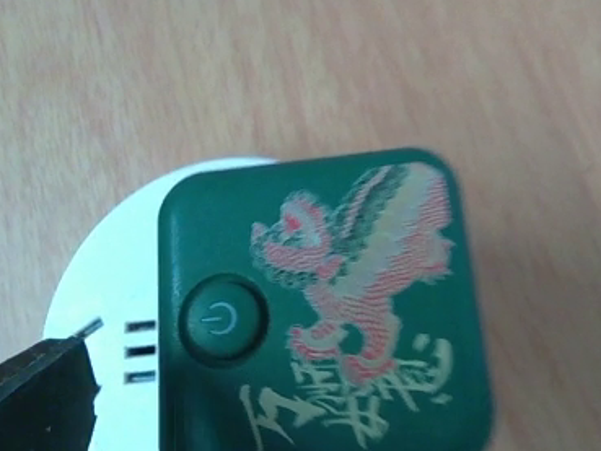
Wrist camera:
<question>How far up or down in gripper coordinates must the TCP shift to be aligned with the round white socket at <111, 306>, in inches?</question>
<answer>1.6 down</answer>
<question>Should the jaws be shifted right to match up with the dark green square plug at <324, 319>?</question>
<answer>no</answer>
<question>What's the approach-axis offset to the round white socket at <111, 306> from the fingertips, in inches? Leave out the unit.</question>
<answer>2.5</answer>
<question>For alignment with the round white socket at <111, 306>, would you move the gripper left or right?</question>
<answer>left</answer>
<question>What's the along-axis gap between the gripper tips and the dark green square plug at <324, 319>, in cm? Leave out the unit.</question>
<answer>1.3</answer>
